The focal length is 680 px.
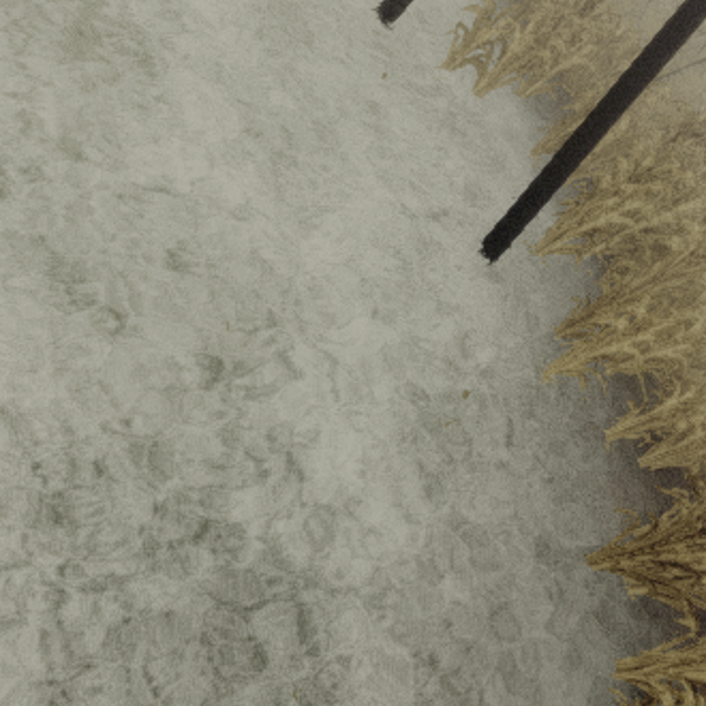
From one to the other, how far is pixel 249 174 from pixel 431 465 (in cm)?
326

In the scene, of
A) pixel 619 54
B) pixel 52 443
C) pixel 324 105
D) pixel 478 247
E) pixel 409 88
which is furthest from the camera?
pixel 619 54

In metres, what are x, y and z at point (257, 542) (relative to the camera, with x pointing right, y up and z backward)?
(-0.70, -1.35, -5.03)

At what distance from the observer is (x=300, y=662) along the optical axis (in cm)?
486

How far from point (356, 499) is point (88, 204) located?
324cm

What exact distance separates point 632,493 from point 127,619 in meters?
5.83

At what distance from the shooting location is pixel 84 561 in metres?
4.27

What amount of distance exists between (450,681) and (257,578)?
180 centimetres

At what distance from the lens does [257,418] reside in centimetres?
547

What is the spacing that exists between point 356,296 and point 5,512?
3.72 m

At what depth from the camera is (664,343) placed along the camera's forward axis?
26.9ft

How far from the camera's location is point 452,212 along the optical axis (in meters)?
8.33

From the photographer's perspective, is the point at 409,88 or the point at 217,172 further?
the point at 409,88

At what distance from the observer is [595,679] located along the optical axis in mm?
6467

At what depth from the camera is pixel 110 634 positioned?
4193 mm

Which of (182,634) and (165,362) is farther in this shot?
(165,362)

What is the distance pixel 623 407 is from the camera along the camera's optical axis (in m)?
8.66

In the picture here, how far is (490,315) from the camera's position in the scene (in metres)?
7.89

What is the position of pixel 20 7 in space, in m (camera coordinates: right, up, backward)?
(-2.97, 3.09, -5.71)

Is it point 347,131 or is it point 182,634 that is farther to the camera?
point 347,131

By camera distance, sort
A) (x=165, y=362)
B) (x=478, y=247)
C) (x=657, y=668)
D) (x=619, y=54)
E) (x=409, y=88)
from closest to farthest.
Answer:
(x=165, y=362)
(x=657, y=668)
(x=478, y=247)
(x=409, y=88)
(x=619, y=54)

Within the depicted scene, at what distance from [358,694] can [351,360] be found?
268 cm

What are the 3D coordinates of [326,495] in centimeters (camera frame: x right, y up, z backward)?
(-23, -112, -556)
